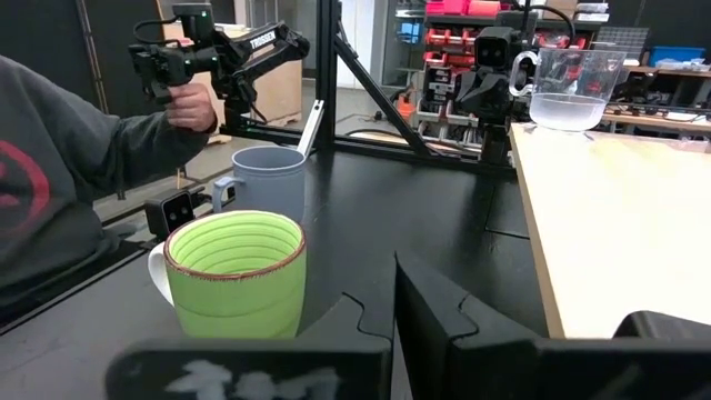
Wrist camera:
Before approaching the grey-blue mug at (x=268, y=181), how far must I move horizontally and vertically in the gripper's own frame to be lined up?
Left by 11.4cm, then down by 7.2cm
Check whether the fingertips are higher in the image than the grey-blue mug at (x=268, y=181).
No
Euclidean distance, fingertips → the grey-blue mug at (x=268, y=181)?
33.5cm
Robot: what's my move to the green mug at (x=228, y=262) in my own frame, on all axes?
Left by 10.7cm, then down by 8.3cm, then forward by 14.0cm
